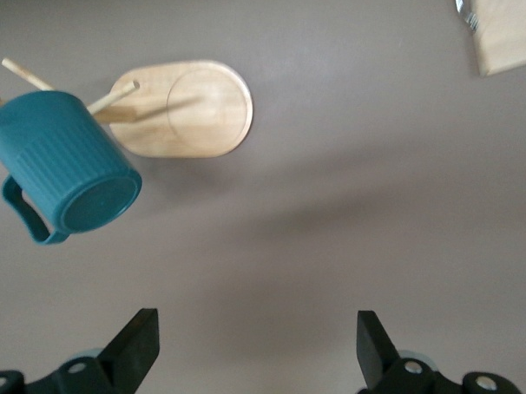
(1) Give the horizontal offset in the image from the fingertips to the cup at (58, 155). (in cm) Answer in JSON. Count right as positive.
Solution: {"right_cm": -16.1}
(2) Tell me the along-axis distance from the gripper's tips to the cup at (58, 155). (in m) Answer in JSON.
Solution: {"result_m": 0.101}
